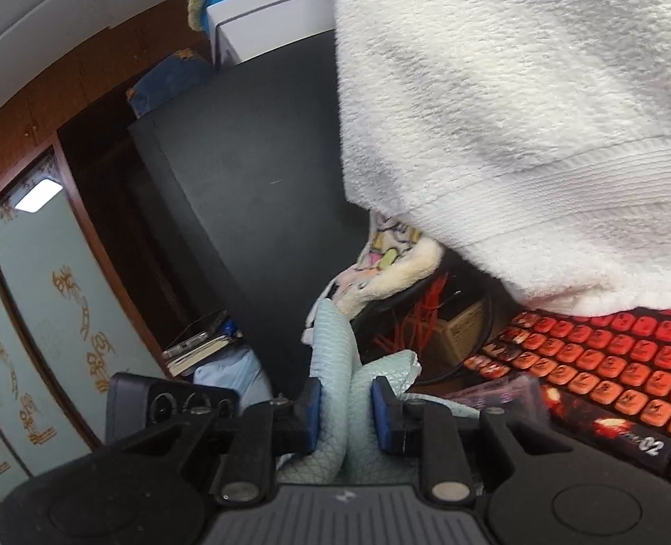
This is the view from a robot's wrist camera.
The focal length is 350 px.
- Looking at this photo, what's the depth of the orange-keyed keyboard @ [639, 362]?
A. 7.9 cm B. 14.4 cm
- B
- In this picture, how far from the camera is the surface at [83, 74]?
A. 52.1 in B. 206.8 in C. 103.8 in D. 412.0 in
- A
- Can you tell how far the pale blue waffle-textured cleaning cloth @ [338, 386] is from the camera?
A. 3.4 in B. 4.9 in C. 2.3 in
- B
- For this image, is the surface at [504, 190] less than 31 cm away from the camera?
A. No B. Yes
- B
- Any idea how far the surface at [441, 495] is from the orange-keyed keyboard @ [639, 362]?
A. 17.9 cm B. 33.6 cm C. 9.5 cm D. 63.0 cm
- A
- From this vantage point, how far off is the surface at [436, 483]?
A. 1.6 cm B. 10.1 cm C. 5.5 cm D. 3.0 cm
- C
